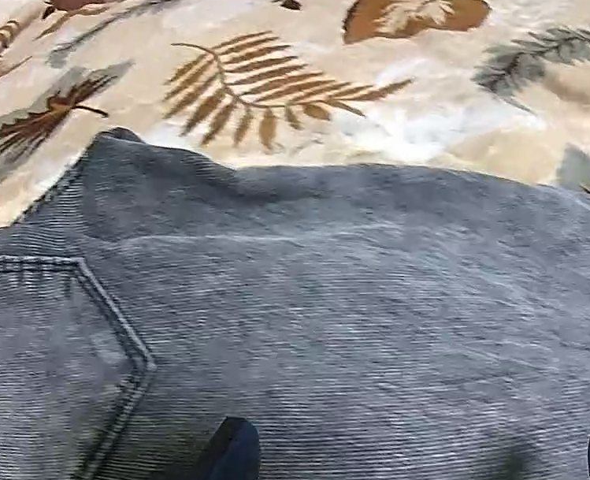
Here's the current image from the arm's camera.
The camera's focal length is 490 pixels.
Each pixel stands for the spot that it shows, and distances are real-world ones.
The Euclidean distance from pixel (64, 94) to pixel (440, 240) measures thirty centimetres.
Measured in 3D, the distance from pixel (436, 435) to pixel (260, 137) is eighteen centimetres.
Between pixel (260, 137) and pixel (436, 435), the one that lies farther from the camera is pixel (260, 137).
Along the camera's viewing axis, pixel (436, 100) is twenty-six centimetres out.
Looking at pixel (440, 240) and pixel (64, 94), the one further back is pixel (64, 94).
Pixel (495, 287) lies at a distance from pixel (436, 100) of about fifteen centimetres.
The camera sees pixel (171, 321) at a depth of sixteen centimetres.
